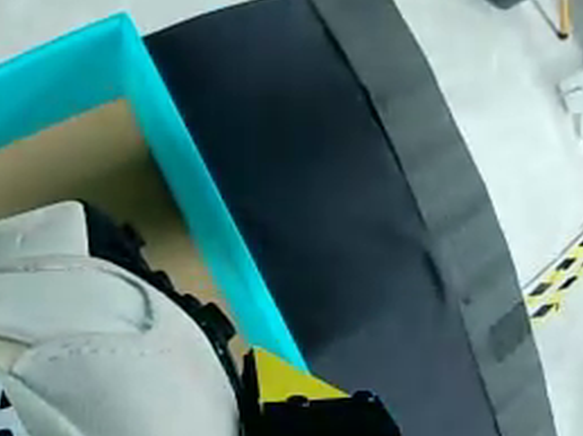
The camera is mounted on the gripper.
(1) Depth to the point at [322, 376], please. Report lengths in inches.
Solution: 16.9 in
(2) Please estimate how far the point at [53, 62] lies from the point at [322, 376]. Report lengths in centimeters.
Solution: 34.9 cm
